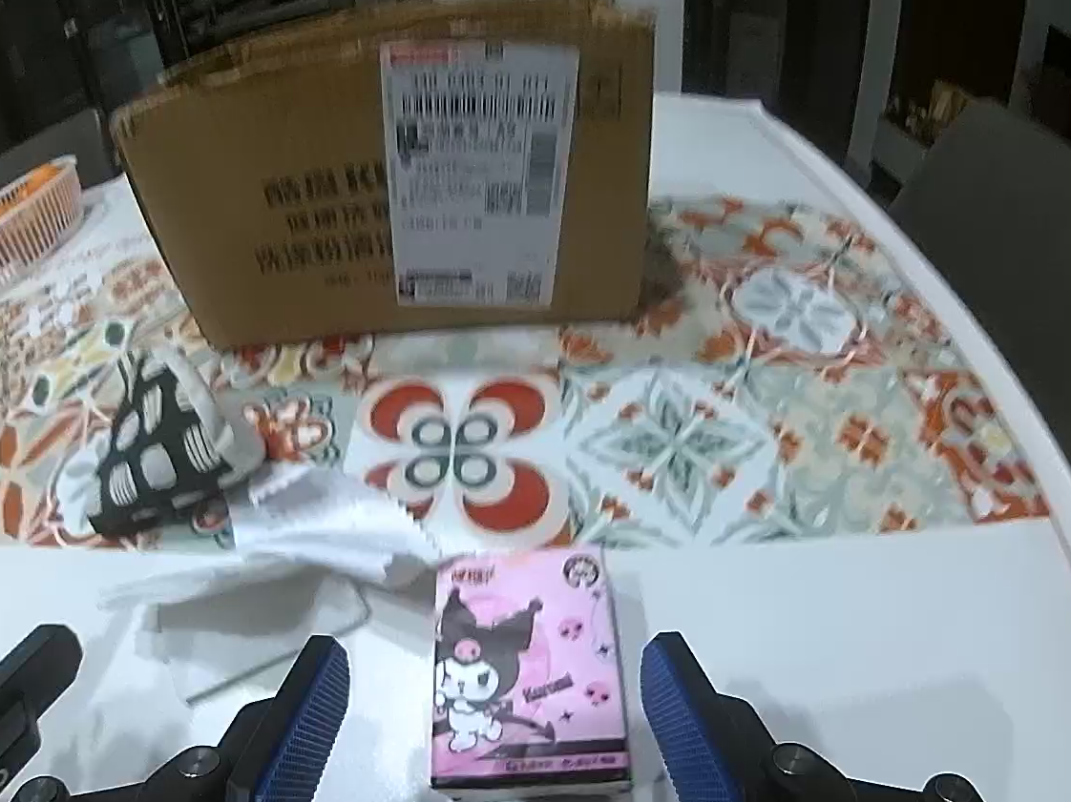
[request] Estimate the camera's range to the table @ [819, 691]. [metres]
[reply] 0.166 metres
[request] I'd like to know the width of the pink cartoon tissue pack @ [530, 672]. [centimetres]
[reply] 5.2 centimetres
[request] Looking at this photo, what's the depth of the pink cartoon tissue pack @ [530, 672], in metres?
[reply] 0.154 metres
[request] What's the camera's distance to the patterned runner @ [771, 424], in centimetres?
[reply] 23.5 centimetres
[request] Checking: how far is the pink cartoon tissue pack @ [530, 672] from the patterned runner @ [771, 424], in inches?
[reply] 6.2 inches
